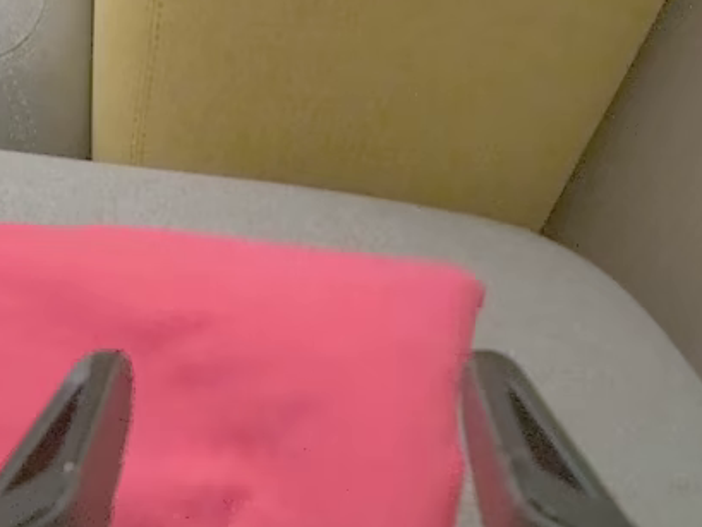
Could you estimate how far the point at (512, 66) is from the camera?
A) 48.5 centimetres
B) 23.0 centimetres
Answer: A)
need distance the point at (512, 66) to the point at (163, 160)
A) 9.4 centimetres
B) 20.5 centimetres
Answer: B)
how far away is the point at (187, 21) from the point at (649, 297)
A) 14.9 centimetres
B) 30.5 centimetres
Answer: B)
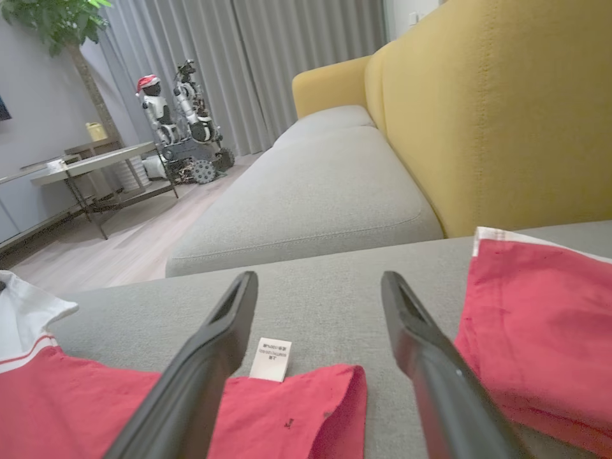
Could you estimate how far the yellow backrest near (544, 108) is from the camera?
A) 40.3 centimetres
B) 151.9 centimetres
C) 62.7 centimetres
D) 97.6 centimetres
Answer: A)
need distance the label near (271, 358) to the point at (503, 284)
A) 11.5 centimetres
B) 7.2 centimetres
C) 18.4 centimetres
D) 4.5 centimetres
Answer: C)
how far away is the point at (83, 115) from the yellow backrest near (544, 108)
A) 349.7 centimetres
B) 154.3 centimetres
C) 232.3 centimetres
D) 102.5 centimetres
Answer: A)
